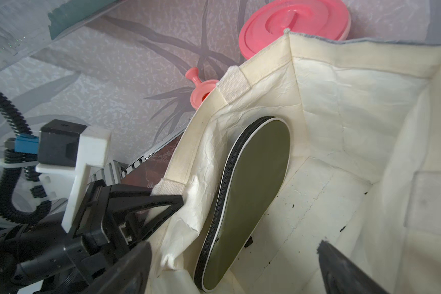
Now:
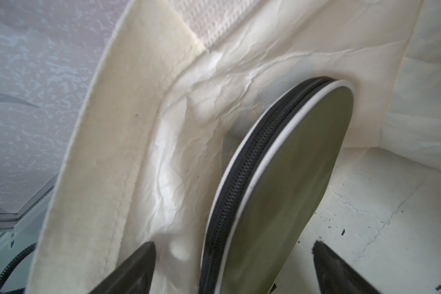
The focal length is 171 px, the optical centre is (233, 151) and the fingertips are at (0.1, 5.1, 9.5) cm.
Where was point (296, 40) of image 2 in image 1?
[258, 102]
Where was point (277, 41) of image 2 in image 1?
[251, 102]
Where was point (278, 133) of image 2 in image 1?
[248, 137]
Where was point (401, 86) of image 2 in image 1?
[307, 122]
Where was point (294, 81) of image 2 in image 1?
[258, 117]
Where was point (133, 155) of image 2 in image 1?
[198, 136]
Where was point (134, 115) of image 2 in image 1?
[202, 122]
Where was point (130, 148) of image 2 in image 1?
[198, 133]
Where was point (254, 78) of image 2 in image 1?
[242, 114]
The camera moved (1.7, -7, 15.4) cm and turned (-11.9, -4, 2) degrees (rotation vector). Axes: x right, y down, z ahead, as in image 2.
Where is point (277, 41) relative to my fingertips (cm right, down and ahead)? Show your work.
In image 1: (251, 102)
Lens distortion: small, but non-square pixels can throw off triangulation
Depth by eye ~ 8.5 cm
Right of the camera ~ 2.2 cm
Down from the camera ~ -5.1 cm
Offset = (right, down, depth) - fingertips = (2.2, -5.1, 8.5) - (0.1, 5.1, 9.5) = (2.1, -10.2, -1.0) cm
Would the fingertips close on that exact spot? no
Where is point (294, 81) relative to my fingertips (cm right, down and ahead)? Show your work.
In image 1: (258, 117)
Lens distortion: small, but non-square pixels can throw off triangulation
Depth by eye ~ 11.4 cm
Right of the camera ~ 4.1 cm
Down from the camera ~ -4.3 cm
Offset = (right, down, depth) - fingertips = (4.1, -4.3, 11.4) - (0.1, 5.1, 9.5) = (4.0, -9.4, 1.9) cm
Would the fingertips close on that exact spot? no
